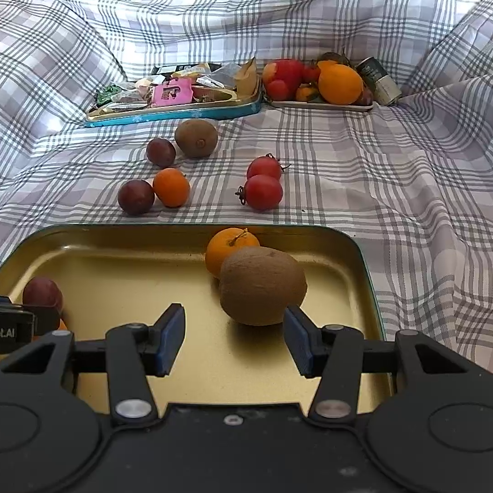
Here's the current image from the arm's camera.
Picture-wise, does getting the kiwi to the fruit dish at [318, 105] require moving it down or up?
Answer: Up.
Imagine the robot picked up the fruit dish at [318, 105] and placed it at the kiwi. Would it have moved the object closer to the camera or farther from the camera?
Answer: Closer.
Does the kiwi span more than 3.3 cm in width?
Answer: Yes.
